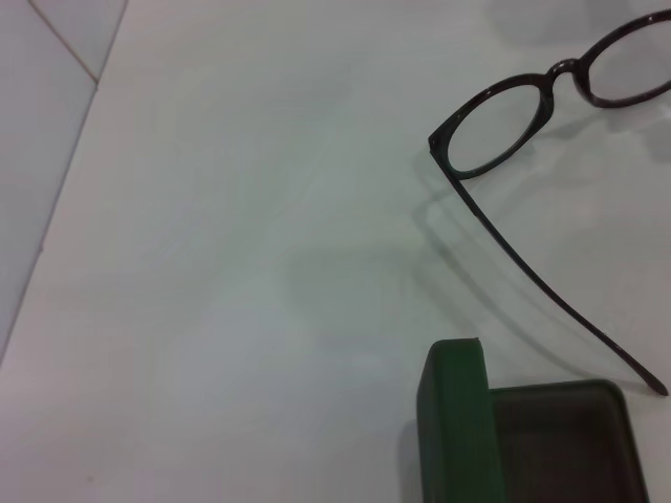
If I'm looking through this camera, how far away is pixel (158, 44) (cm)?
approx. 47.5 cm
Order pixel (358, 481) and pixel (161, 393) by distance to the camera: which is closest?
pixel (358, 481)
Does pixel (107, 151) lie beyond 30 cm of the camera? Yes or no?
yes
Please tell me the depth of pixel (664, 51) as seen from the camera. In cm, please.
approx. 34.3 cm
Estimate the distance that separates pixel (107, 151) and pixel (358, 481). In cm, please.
approx. 27.9 cm
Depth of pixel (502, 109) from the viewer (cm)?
approx. 35.5 cm
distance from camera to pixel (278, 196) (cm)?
approx. 37.1 cm
